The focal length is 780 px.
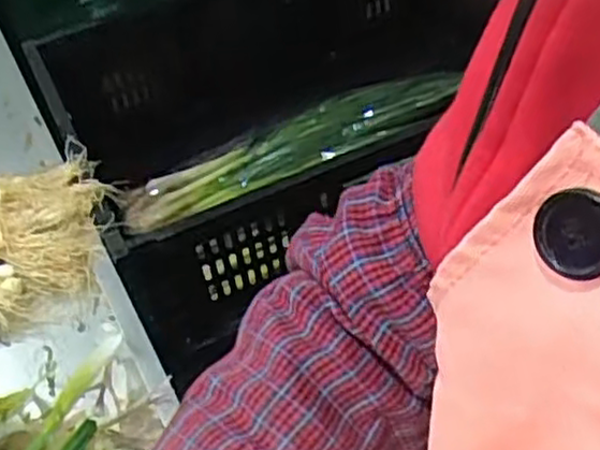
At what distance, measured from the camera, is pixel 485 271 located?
0.749 ft

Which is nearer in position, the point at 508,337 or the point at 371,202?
the point at 508,337

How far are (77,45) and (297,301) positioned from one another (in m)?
0.560

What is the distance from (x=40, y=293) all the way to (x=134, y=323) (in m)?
0.100

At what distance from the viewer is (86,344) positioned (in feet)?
2.117

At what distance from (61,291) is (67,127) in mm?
151

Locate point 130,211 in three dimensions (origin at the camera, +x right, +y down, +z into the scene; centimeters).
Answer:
(-17.8, -1.5, 82.8)

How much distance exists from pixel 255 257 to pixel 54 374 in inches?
8.62

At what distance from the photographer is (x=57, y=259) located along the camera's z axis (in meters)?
0.670

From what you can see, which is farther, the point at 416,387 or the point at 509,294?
the point at 416,387

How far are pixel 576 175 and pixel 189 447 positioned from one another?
0.639ft

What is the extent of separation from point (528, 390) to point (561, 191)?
6.8cm

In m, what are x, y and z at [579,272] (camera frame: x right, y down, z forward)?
(0.073, 0.012, 0.204)

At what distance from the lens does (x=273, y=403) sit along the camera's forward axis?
32.2 centimetres

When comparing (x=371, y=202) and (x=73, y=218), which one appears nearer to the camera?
(x=371, y=202)

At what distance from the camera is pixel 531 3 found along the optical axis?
202 millimetres

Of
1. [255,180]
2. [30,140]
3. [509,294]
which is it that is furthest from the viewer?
[255,180]

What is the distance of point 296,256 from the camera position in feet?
1.176

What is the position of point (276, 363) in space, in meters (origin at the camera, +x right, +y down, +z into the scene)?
(-0.010, 0.058, 0.329)

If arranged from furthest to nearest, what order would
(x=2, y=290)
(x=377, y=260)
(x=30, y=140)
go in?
(x=30, y=140) → (x=2, y=290) → (x=377, y=260)

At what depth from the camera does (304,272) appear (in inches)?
13.82

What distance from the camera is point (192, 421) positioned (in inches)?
12.90

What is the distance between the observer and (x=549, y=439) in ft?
0.781
